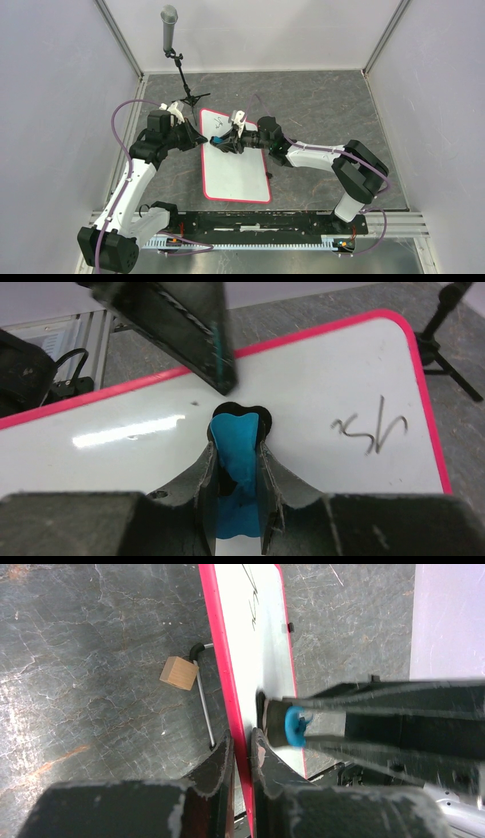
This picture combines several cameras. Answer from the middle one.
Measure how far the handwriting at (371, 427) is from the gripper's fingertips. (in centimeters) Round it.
9

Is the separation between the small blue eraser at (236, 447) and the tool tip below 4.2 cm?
yes

